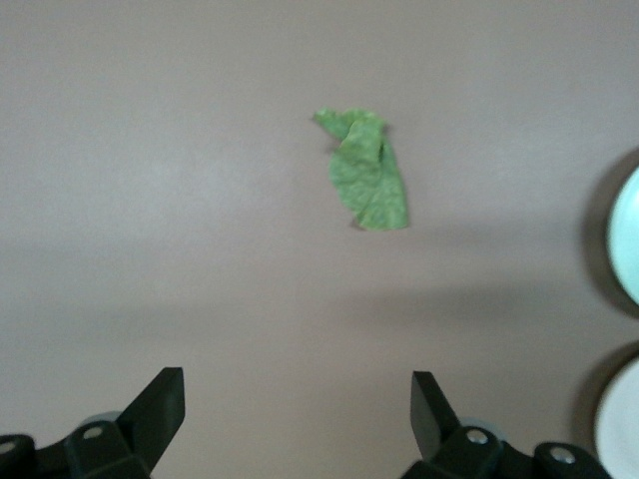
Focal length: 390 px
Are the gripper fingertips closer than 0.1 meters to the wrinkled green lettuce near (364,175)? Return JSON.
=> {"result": false}
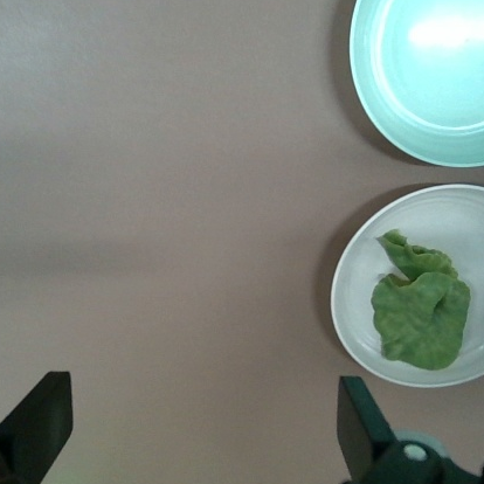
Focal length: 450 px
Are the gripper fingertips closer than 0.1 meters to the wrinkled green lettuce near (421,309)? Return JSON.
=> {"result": false}
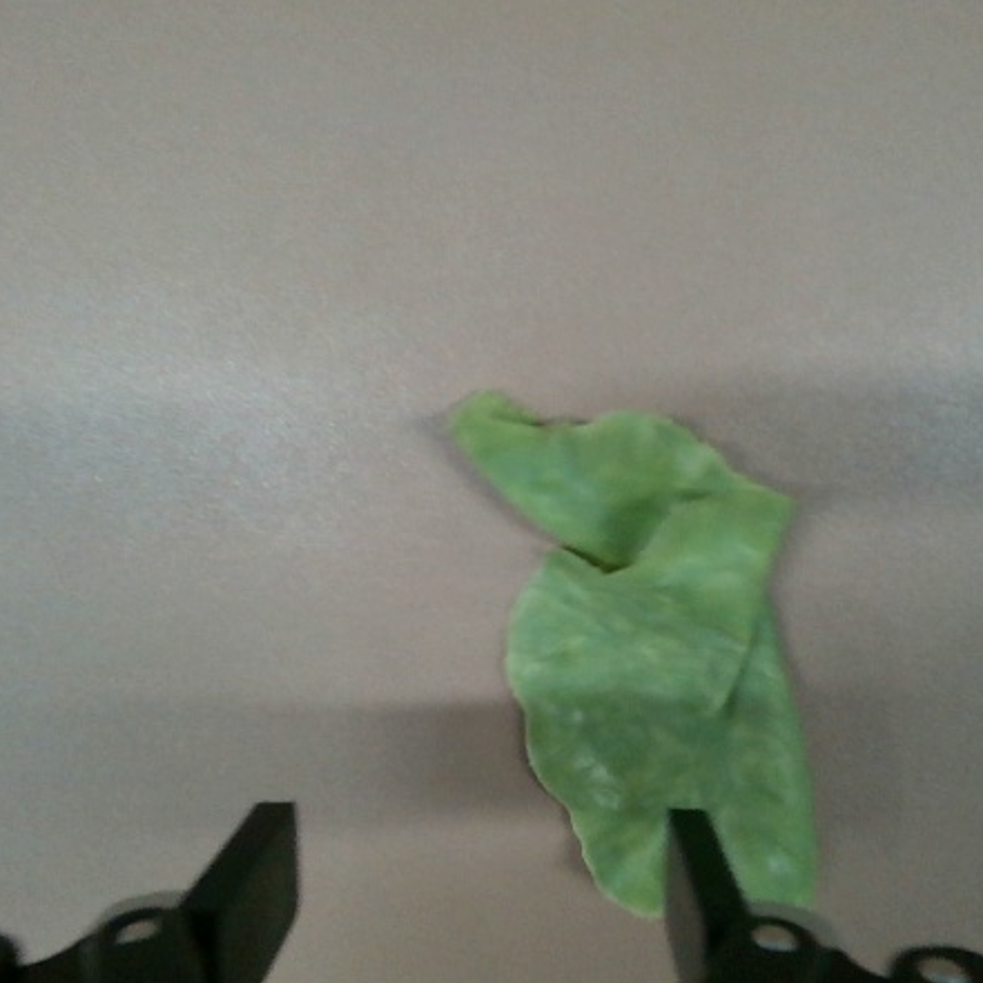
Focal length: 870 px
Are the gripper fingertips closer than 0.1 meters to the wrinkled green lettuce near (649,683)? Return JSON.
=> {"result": true}
